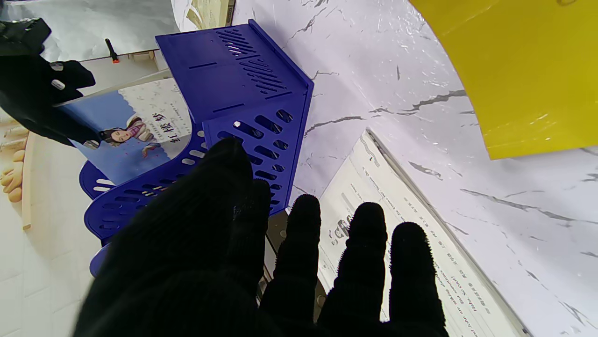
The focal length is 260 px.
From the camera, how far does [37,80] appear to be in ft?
0.98

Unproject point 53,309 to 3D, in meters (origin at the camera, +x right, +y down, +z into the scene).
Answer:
(-0.462, 0.259, 0.492)

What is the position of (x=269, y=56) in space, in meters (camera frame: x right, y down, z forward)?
(-0.023, -0.142, 0.301)

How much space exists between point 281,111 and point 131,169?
0.901 feet

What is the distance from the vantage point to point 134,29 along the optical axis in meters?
2.03

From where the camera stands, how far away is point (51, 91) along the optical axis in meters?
0.31

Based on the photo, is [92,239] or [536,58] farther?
[92,239]

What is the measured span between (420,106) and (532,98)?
0.213 feet

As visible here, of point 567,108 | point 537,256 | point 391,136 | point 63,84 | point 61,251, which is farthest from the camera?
point 61,251

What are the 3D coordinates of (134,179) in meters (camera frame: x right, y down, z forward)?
(-0.221, 0.004, 0.364)

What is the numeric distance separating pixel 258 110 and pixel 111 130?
231mm

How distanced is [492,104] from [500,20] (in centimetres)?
3.6

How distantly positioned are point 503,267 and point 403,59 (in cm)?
14.5

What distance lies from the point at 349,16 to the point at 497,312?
0.23m

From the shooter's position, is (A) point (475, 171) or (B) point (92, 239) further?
(B) point (92, 239)

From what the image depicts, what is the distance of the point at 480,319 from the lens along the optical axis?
0.588 ft

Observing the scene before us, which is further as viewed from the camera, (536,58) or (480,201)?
(480,201)

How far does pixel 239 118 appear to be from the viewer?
10.07 inches

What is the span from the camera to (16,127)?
2.570 ft

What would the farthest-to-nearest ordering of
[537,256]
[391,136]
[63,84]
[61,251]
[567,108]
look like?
1. [61,251]
2. [63,84]
3. [391,136]
4. [537,256]
5. [567,108]

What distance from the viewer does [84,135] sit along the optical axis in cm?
33.7

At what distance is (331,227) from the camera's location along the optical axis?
33.9cm

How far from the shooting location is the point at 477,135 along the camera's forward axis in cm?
14.4
